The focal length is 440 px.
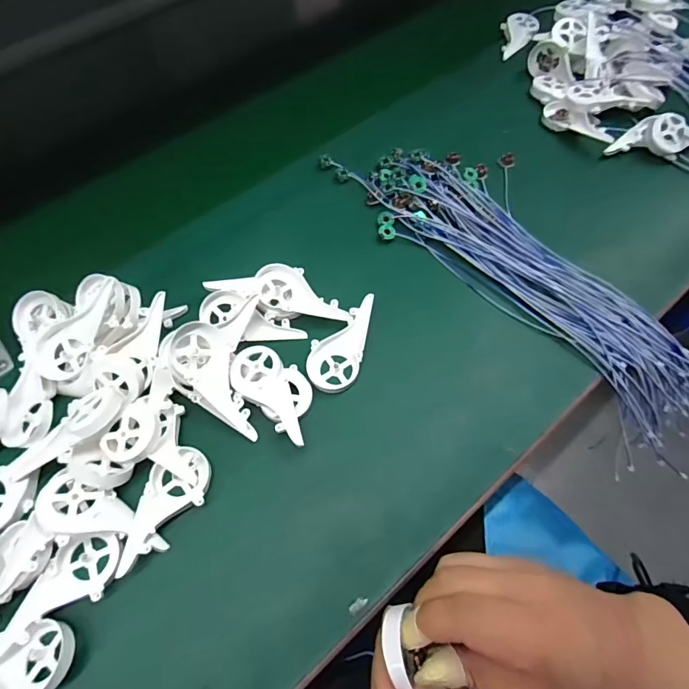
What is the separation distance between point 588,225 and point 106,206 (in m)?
0.573

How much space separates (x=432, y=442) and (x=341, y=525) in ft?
0.341

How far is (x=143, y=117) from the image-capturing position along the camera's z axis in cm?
130.0

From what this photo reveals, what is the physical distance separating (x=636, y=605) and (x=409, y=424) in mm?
191

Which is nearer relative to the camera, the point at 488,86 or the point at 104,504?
the point at 104,504

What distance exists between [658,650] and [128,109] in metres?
1.550

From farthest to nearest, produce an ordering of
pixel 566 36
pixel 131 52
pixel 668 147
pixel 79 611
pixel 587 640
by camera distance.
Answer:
pixel 131 52 > pixel 566 36 > pixel 668 147 > pixel 79 611 > pixel 587 640

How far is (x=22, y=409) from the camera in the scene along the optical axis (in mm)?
368

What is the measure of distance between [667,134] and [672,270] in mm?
154

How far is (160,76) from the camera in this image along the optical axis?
4.082 ft

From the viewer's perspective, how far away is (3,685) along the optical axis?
284 millimetres

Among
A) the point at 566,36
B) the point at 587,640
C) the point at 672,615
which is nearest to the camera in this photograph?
the point at 587,640

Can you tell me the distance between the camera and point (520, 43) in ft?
1.954

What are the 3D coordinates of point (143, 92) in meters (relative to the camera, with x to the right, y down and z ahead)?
(-0.573, -0.718, 1.261)

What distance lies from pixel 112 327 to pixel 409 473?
27.5 cm

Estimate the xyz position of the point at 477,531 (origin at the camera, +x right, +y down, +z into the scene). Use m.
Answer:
(0.150, 0.210, 0.500)

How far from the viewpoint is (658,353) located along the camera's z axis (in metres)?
0.403

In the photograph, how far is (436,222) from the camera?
0.456 meters

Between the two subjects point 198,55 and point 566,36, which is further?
point 198,55

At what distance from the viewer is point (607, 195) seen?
525 mm

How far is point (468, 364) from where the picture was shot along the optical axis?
16.25 inches

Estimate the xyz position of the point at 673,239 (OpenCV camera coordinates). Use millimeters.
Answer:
(359, -114, 483)
